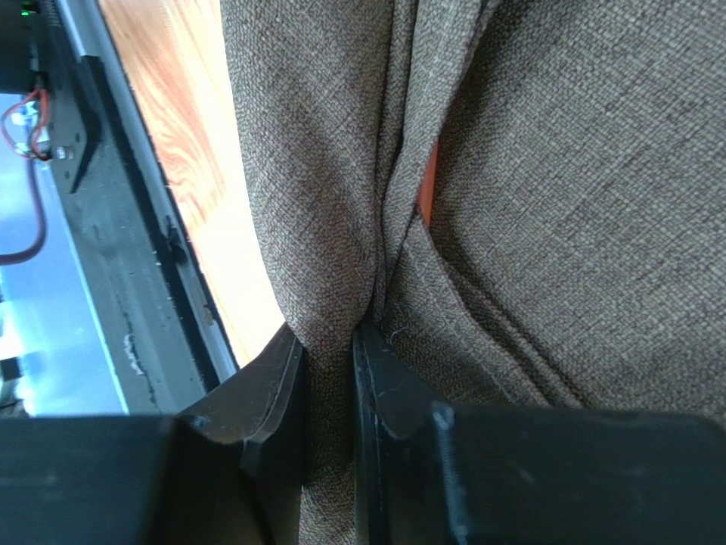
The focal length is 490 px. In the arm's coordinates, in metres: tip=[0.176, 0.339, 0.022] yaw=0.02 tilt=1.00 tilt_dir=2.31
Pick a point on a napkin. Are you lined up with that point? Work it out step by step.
Napkin: at (532, 226)
Spot straight below the gripper: (353, 318)
Gap right in the picture ≈ 0.057 m
Gap up in the picture ≈ 0.034 m
Picture right, in the arm's axes = (cos(yaw), sin(yaw)) = (cos(0.02), sin(0.02)) = (1.000, 0.020)
Picture up, in the arm's axes = (-sin(yaw), cos(yaw)) = (-0.020, 1.000)
Move = gap right · picture right + gap up · picture up = 0.057 · (1.000, 0.020) + 0.034 · (-0.020, 1.000) = (0.056, 0.035) m
New position = tip + move = (0.176, 0.339) + (0.056, 0.035) = (0.232, 0.374) m
Length of the move = √(0.056² + 0.035²) = 0.066 m
Lined up (within 0.02 m)? 0.066 ≥ 0.02, so no
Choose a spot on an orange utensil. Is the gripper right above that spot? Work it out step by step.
Orange utensil: at (427, 188)
Spot straight below the gripper: (353, 318)
Gap right in the picture ≈ 0.031 m
Gap up in the picture ≈ 0.041 m
Picture right, in the arm's axes = (cos(yaw), sin(yaw)) = (cos(0.02), sin(0.02)) = (1.000, 0.020)
Picture up, in the arm's axes = (-sin(yaw), cos(yaw)) = (-0.020, 1.000)
Move = gap right · picture right + gap up · picture up = 0.031 · (1.000, 0.020) + 0.041 · (-0.020, 1.000) = (0.030, 0.042) m
New position = tip + move = (0.176, 0.339) + (0.030, 0.042) = (0.206, 0.381) m
Length of the move = √(0.030² + 0.042²) = 0.052 m
Lined up (within 0.02 m)? 0.052 ≥ 0.02, so no
